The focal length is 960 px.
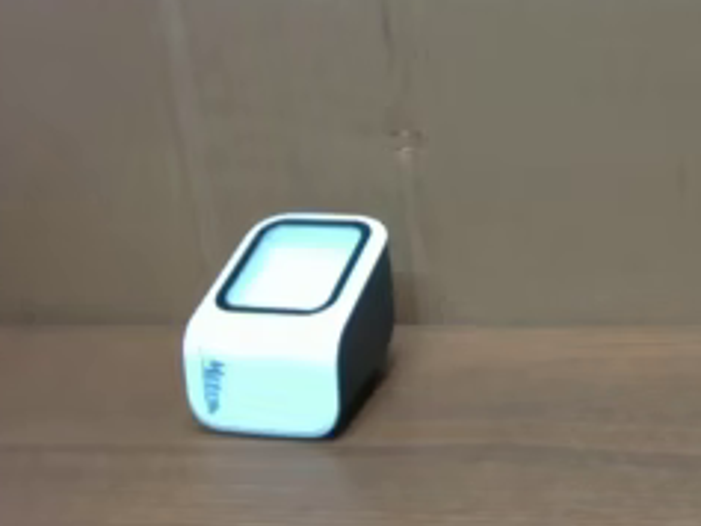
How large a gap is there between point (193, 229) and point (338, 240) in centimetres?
15.6

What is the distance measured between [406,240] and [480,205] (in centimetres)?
5.7

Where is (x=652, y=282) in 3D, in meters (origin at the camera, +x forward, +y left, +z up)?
(0.609, -0.197, -0.011)

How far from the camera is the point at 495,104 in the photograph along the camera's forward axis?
0.604 m

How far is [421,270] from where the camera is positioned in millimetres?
656

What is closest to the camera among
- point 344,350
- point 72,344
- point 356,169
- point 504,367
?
point 344,350

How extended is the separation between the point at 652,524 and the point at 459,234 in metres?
0.275

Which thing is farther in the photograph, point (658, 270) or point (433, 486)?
point (658, 270)

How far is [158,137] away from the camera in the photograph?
2.235ft

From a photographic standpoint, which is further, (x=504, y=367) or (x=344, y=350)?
(x=504, y=367)

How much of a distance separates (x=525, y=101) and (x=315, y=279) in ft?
0.570

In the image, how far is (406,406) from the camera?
0.551 meters

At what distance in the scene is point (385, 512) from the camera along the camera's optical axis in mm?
451

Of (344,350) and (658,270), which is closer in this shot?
(344,350)

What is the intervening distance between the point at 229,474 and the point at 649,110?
32.3 centimetres

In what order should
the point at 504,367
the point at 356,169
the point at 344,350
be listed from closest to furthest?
1. the point at 344,350
2. the point at 504,367
3. the point at 356,169

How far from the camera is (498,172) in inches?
24.32

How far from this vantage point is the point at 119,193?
0.704 meters

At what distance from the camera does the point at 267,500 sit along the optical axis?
47.9cm

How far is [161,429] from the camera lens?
0.565 m

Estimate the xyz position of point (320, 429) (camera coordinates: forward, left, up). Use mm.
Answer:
(523, 14, -90)

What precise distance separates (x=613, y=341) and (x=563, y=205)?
93 mm

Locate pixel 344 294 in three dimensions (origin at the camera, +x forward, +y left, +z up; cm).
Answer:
(53.5, 0.1, -1.7)
